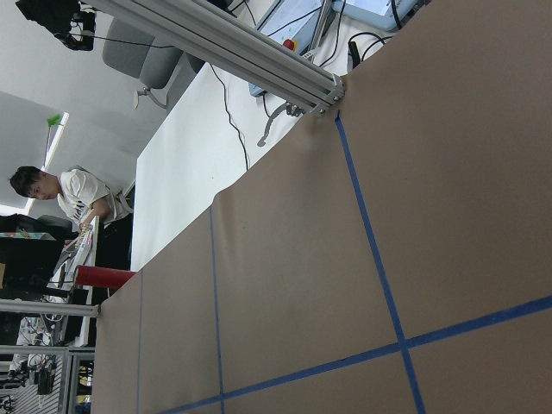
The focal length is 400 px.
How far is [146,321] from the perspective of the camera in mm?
1059

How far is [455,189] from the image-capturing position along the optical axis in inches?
17.40

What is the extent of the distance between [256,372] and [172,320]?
355 millimetres

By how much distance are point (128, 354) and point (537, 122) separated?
1.101 metres

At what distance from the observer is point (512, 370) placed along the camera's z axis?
1.183 ft

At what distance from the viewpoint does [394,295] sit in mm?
475

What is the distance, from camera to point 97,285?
1297 millimetres

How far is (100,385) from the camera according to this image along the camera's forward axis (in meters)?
1.234

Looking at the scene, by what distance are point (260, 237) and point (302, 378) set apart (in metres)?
0.251

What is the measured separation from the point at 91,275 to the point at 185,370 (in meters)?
0.609

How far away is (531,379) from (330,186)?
13.50 inches

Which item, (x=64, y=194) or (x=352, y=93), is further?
(x=64, y=194)

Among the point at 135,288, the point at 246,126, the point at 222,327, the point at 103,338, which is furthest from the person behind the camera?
the point at 103,338

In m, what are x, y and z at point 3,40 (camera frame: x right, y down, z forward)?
(-1.728, -1.045, 2.498)

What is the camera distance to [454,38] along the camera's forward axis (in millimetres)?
485

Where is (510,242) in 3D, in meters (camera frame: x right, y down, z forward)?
(0.226, 0.036, 0.386)

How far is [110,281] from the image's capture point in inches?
51.58

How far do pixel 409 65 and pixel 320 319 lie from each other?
0.367m

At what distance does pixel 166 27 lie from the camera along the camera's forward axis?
48.0cm

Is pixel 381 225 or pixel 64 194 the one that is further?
pixel 64 194

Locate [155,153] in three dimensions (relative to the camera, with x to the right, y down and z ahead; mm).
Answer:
(-493, -214, 1619)

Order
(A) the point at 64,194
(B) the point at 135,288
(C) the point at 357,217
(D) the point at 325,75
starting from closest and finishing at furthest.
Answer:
1. (C) the point at 357,217
2. (D) the point at 325,75
3. (B) the point at 135,288
4. (A) the point at 64,194

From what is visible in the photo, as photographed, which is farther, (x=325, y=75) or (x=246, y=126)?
(x=246, y=126)
